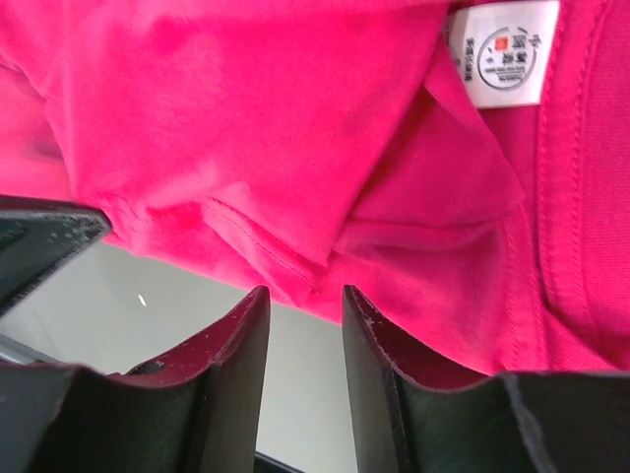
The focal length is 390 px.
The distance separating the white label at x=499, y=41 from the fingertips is 102 millimeters.
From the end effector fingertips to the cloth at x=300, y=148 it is 54 millimeters.
